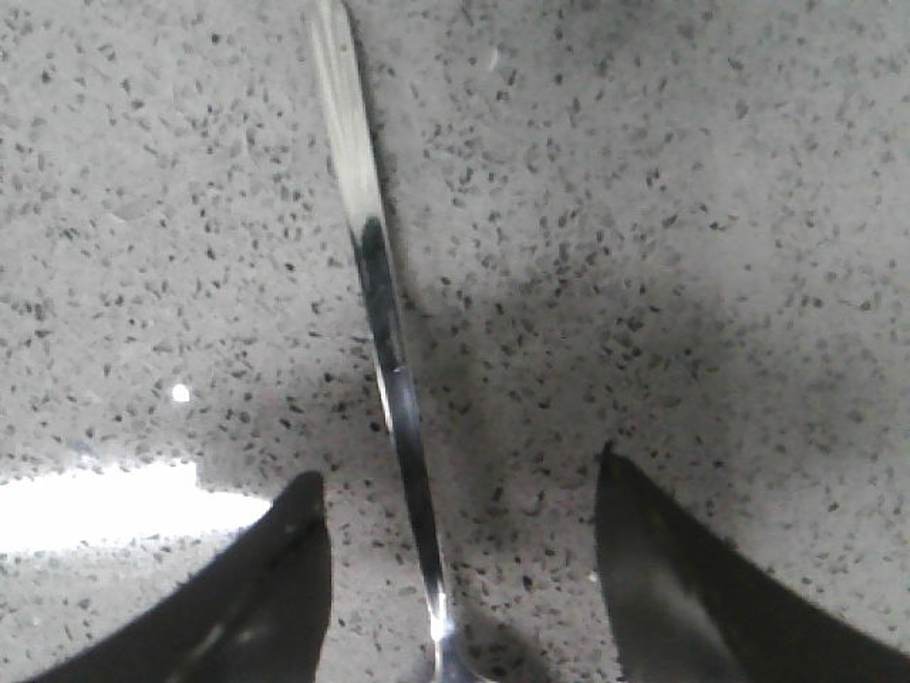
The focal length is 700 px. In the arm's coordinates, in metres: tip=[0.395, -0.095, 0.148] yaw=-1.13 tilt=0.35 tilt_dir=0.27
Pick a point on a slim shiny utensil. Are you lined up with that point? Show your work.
Slim shiny utensil: pixel (377, 292)
Where the gripper would land: (456, 470)
Error right in the picture ~ -0.016 m
Error up in the picture ~ 0.039 m
Picture right, in the arm's axes = (cos(yaw), sin(yaw)) = (cos(-1.13), sin(-1.13)) = (0.427, -0.904)
Picture up, in the arm's axes = (-sin(yaw), cos(yaw)) = (0.904, 0.427)
Move = error right * picture right + error up * picture up = -0.016 * (0.427, -0.904) + 0.039 * (0.904, 0.427) = (0.028, 0.031) m
Target = tip + move = (0.395, -0.095) + (0.028, 0.031) = (0.423, -0.064) m
Distance to move = sqrt(0.028**2 + 0.031**2) = 0.042 m
Lined up (within 0.02 m)? 0.042 >= 0.02, so no
